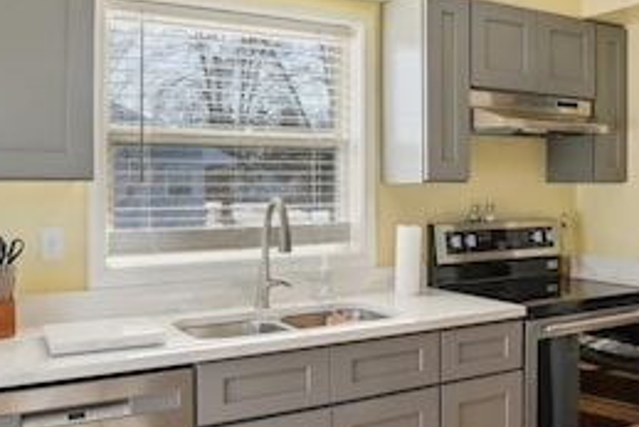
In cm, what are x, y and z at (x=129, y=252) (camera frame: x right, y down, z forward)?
(-68, 14, 287)

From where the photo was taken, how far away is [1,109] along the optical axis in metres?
2.28

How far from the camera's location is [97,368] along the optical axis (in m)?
2.10

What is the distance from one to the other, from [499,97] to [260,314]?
1.36 m

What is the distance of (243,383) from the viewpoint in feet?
7.61

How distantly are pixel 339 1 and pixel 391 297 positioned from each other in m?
1.27

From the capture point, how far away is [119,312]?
2.76 meters

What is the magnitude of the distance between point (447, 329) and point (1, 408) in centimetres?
143

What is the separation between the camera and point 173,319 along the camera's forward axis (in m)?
2.73

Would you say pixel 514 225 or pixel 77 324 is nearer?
pixel 77 324

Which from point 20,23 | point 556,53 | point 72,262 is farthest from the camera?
point 556,53

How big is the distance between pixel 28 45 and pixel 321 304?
1.41 meters

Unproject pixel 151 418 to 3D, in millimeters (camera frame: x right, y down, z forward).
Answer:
(-460, 573, 2196)

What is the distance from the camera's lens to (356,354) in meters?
2.50

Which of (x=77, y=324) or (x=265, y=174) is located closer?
(x=77, y=324)

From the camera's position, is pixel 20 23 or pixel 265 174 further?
pixel 265 174

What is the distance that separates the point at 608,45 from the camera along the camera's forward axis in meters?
3.51

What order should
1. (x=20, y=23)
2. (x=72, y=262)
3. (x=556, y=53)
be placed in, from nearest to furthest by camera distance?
(x=20, y=23) → (x=72, y=262) → (x=556, y=53)

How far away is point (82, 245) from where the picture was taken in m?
2.72

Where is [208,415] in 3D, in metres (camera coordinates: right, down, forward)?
(-0.31, 0.59, 2.28)

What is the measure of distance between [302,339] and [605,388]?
1508mm

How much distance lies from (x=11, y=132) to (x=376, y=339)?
1.28m

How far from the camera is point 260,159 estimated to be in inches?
123
